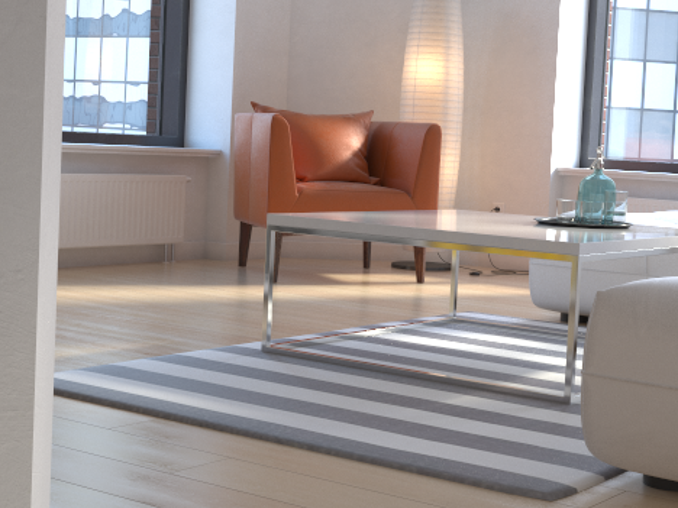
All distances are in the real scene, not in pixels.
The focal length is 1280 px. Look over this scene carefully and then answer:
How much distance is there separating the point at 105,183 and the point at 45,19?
5545mm

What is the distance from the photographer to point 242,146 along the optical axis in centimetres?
648

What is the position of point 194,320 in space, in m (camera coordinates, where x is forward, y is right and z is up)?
(4.77, -0.52, -0.24)

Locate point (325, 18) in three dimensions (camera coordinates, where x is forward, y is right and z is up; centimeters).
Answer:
(734, -8, 135)

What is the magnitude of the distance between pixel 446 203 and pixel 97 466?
14.9 feet

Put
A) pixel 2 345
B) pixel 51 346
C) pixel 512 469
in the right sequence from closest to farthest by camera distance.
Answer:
pixel 2 345, pixel 51 346, pixel 512 469

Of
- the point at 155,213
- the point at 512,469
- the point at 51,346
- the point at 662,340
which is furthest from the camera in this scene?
the point at 155,213

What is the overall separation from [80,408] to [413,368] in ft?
3.53

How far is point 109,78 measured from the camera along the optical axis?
693 centimetres

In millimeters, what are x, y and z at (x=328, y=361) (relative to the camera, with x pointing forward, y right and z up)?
(3899, -31, -323)

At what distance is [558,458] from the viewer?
279 centimetres

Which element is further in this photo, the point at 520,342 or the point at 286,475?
the point at 520,342

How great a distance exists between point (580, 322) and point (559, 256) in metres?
1.79

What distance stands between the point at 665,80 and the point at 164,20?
2827 millimetres

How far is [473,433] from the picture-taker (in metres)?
3.01

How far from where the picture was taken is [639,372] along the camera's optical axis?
2.51 m

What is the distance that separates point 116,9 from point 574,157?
2662 millimetres

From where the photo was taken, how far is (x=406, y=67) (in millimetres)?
7010

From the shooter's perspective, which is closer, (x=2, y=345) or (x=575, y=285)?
(x=2, y=345)

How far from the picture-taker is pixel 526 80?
7.18 metres

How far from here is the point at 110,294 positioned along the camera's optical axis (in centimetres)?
542

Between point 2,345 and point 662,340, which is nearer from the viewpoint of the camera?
point 2,345

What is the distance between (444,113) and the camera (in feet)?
22.7
